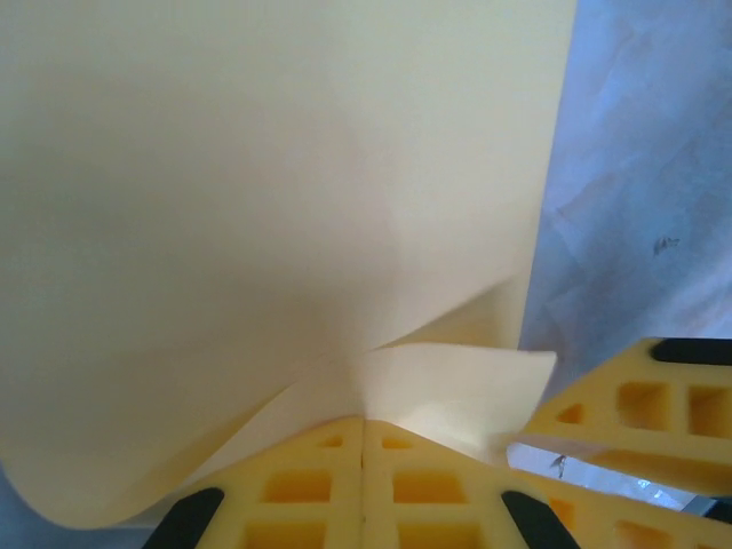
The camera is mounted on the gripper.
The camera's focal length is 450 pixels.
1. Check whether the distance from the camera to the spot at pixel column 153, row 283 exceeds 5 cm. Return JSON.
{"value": true}
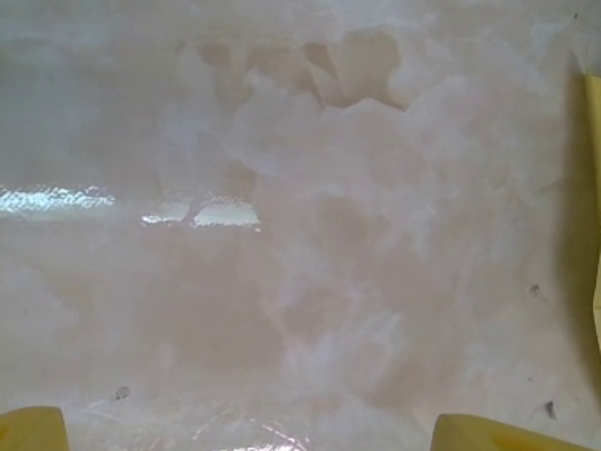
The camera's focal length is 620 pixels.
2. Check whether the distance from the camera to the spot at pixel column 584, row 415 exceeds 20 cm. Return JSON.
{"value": true}
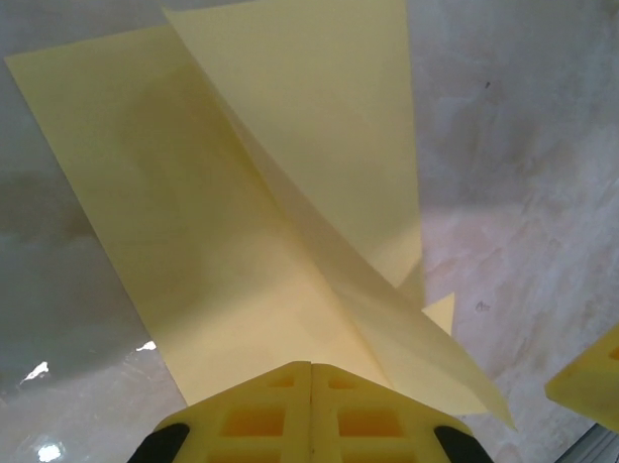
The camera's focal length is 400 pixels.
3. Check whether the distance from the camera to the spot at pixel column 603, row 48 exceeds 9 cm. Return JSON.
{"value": true}
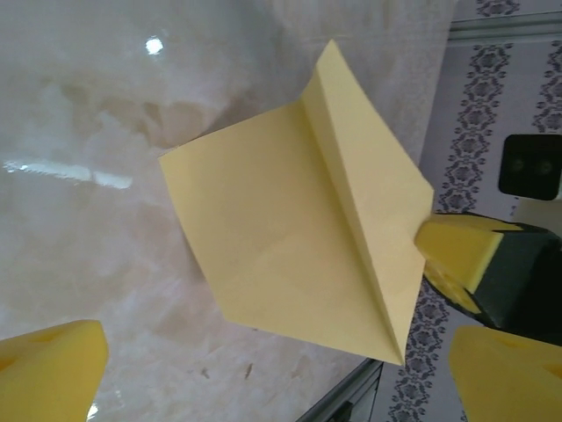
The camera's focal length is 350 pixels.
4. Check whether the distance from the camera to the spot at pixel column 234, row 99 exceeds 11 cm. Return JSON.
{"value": true}
